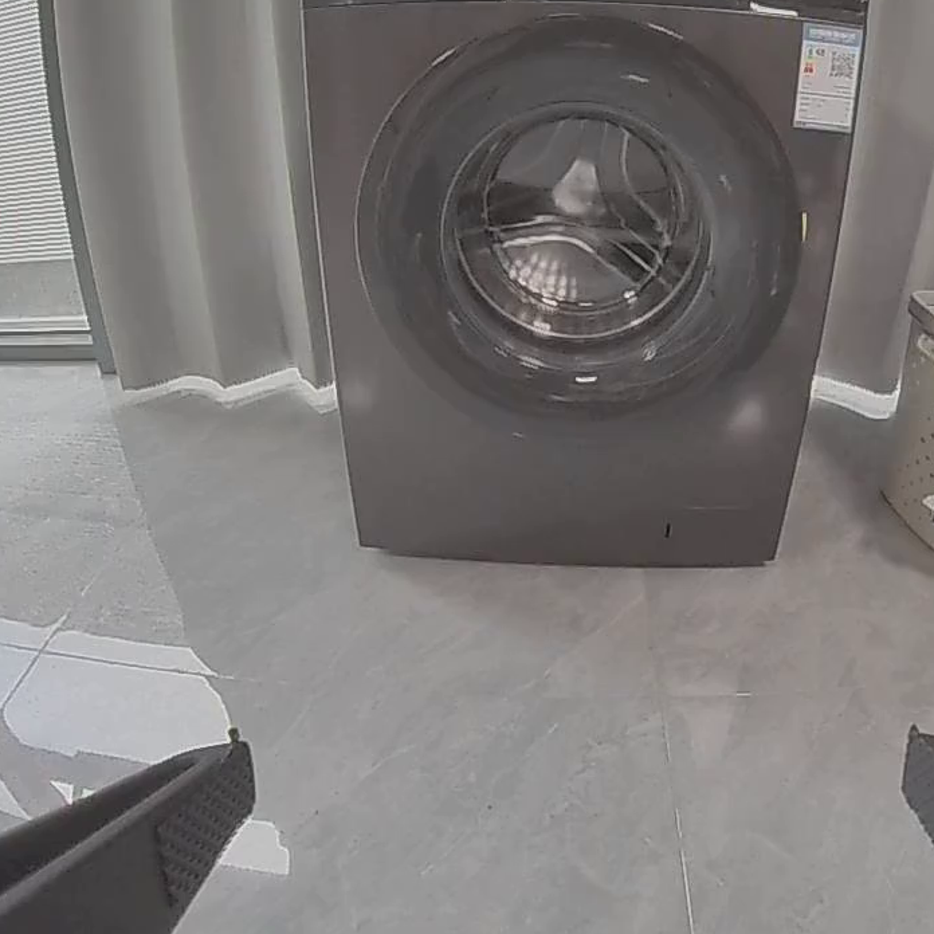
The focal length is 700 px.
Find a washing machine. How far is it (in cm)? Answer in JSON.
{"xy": [579, 95], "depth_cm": 69.0}
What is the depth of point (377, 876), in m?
0.563
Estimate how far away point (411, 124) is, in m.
0.706
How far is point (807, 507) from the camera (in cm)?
111.7
